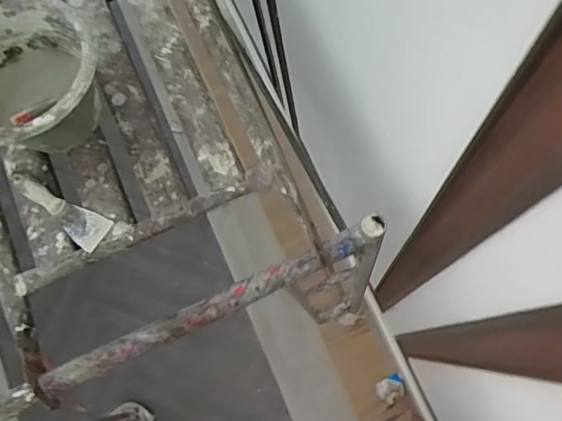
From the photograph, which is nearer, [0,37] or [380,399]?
[0,37]

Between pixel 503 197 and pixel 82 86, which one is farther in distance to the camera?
pixel 82 86

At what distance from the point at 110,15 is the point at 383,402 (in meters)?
2.144

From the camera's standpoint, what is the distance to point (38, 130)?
731mm

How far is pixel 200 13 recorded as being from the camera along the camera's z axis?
98.7 cm

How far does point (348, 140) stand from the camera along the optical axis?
5.305 feet

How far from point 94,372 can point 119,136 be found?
404 millimetres

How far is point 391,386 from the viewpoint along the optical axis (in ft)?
8.123

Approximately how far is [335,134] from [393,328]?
3.567ft

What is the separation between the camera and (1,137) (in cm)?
76.6

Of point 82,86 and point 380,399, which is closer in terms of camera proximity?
point 82,86

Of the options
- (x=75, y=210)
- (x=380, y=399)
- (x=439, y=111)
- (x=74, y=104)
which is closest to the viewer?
(x=74, y=104)

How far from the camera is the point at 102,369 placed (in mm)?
829

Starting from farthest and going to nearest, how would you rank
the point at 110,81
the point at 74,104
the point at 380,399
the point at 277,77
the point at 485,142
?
the point at 380,399 > the point at 277,77 > the point at 110,81 > the point at 74,104 > the point at 485,142

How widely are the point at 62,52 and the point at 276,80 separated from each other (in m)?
1.393

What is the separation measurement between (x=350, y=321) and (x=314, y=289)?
1509 mm

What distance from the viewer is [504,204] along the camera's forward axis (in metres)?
0.593

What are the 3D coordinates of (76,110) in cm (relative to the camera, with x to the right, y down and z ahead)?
(-30.5, -14.9, 79.2)

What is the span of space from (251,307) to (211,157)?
174.8 cm

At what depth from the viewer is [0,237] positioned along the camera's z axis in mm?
868

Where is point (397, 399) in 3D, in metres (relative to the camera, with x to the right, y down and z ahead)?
(0.568, 0.919, 2.415)

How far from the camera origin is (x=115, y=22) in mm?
1000

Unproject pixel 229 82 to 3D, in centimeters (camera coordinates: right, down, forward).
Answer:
(-9.0, -22.9, 92.7)
